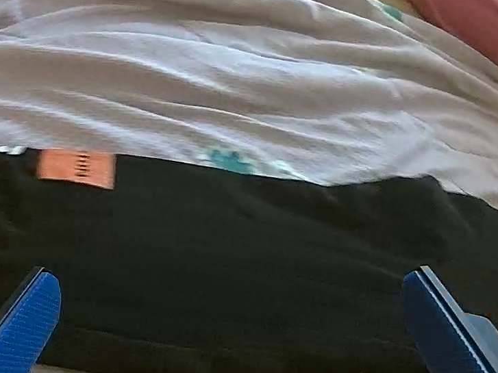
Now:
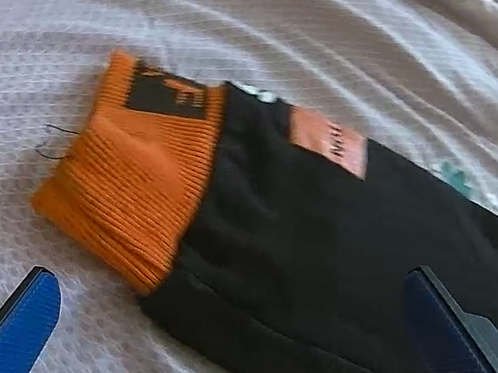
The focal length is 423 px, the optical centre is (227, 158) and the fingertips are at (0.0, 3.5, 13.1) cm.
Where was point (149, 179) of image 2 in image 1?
out of view
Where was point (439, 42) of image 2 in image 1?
[197, 48]
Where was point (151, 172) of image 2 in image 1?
out of view
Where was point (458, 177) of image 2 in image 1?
[231, 158]
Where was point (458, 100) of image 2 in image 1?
[218, 91]
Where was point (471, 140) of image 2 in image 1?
[242, 121]
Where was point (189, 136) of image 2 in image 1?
out of view
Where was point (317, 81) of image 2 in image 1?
[67, 123]
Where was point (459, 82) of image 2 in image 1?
[218, 75]
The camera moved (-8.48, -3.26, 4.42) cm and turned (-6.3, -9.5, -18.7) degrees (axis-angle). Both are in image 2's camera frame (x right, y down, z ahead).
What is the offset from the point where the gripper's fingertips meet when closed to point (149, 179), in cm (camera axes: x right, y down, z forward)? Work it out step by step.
In image 1: out of view, so can't triangulate
Depth by eye ≈ 13.5 cm
Right of the camera = (x - centre x) × depth / focal length = (149 - 227) × 13.5 / 423 = -2.5 cm
Down from the camera = (y - centre y) × depth / focal length = (179 - 158) × 13.5 / 423 = 0.7 cm
Offset = (right, down, depth) - fingertips = (-2.5, 0.7, 13.5) - (0.0, 3.5, 13.1) = (-2.5, -2.8, 0.4) cm
Is that point where the fingertips would close? no
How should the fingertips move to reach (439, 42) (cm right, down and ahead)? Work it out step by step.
In image 1: (197, 48)
Lens distortion: too large to triangulate
Depth by eye ≈ 25.8 cm
Right of the camera ≈ 14.6 cm
Down from the camera ≈ -8.0 cm
Offset = (right, down, depth) - fingertips = (14.6, -8.0, 25.8) - (0.0, 3.5, 13.1) = (14.6, -11.5, 12.7) cm
Is that point where the fingertips would close? no
